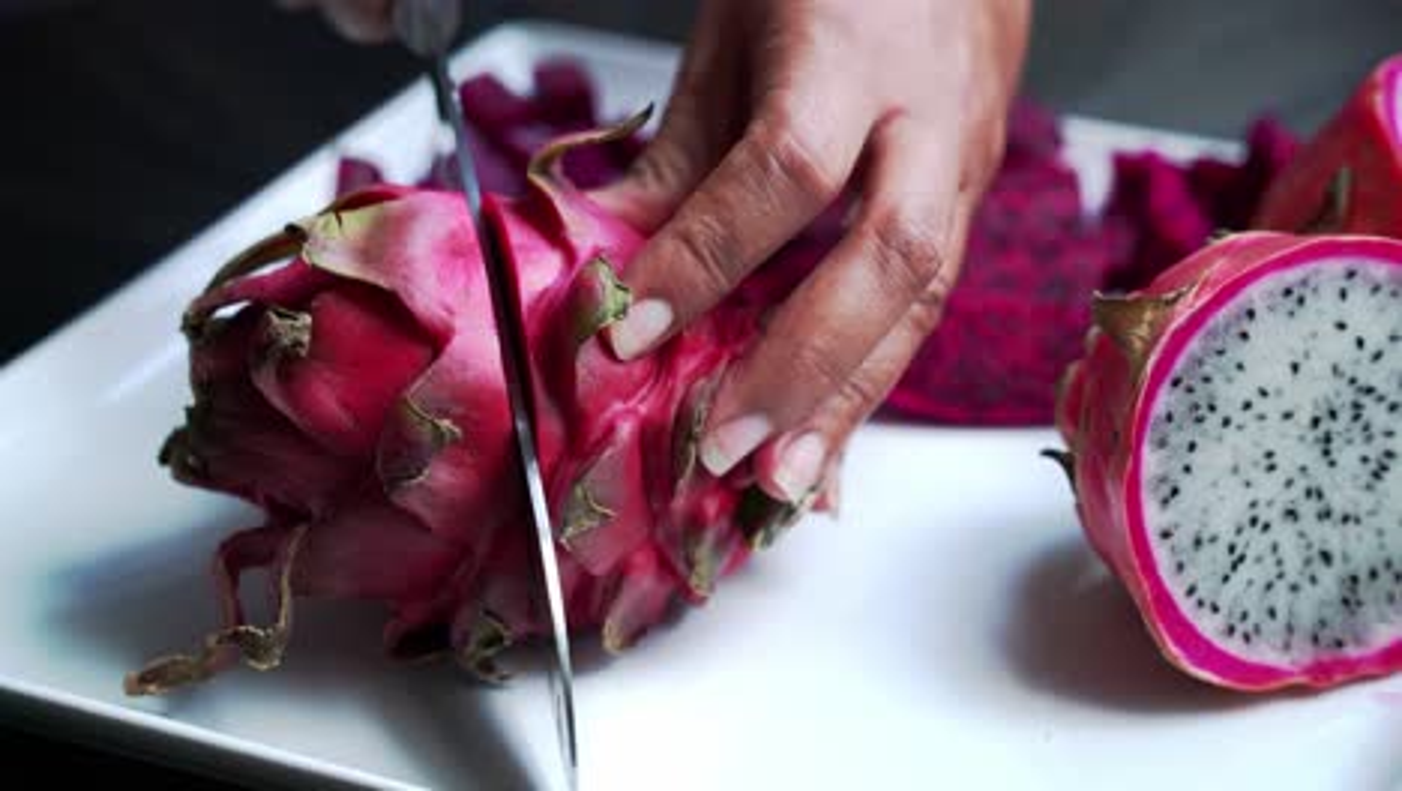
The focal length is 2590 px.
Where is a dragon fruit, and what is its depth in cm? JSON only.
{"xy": [432, 429], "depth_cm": 48.4}
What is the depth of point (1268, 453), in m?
0.525
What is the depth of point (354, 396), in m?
0.495
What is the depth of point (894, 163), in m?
0.564
